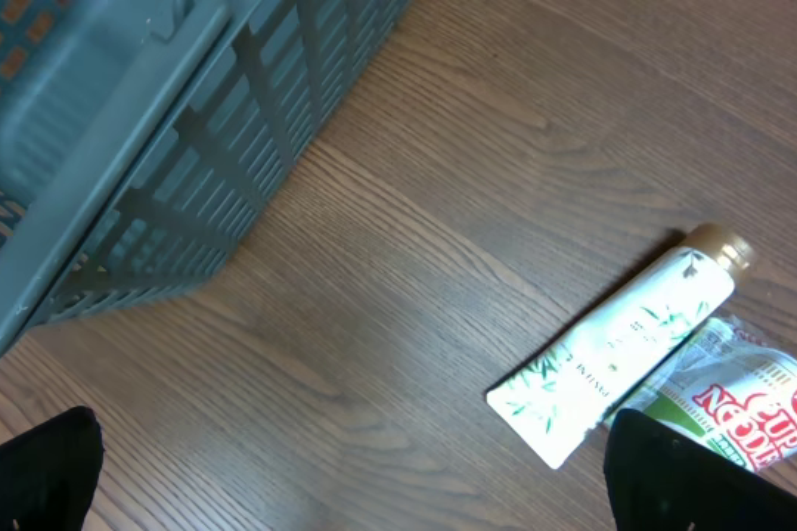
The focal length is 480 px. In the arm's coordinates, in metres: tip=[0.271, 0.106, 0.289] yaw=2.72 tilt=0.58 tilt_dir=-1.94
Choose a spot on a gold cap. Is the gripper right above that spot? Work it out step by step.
Gold cap: pixel (713, 238)
Where the gripper would land: (355, 351)
Offset right in the image: about 0.262 m
Offset up in the image: about 0.088 m
Image right, in the arm's axes = (cos(yaw), sin(yaw)) = (cos(2.72), sin(2.72)) = (-0.912, 0.409)
Image up, in the arm's axes = (-sin(yaw), cos(yaw)) = (-0.409, -0.912)
Move = offset right * image right + offset up * image up = 0.262 * (-0.912, 0.409) + 0.088 * (-0.409, -0.912) = (-0.275, 0.027) m
Goal = tip + move = (0.271, 0.106) + (-0.275, 0.027) = (-0.004, 0.133) m
Length of the move = sqrt((-0.275)^2 + 0.027^2) = 0.276 m
Lined up (within 0.02 m)? 0.276 >= 0.02, so no
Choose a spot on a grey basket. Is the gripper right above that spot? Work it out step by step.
Grey basket: pixel (96, 126)
Where the gripper would land: (355, 351)
Offset right in the image: about -0.074 m
Offset up in the image: about 0.080 m
Image right, in the arm's axes = (cos(yaw), sin(yaw)) = (cos(2.72), sin(2.72)) = (-0.912, 0.409)
Image up, in the arm's axes = (-sin(yaw), cos(yaw)) = (-0.409, -0.912)
Move = offset right * image right + offset up * image up = -0.074 * (-0.912, 0.409) + 0.080 * (-0.409, -0.912) = (0.035, -0.103) m
Goal = tip + move = (0.271, 0.106) + (0.035, -0.103) = (0.306, 0.003) m
Length of the move = sqrt(0.035^2 + (-0.103)^2) = 0.109 m
Lined up (within 0.02 m)? 0.109 >= 0.02, so no
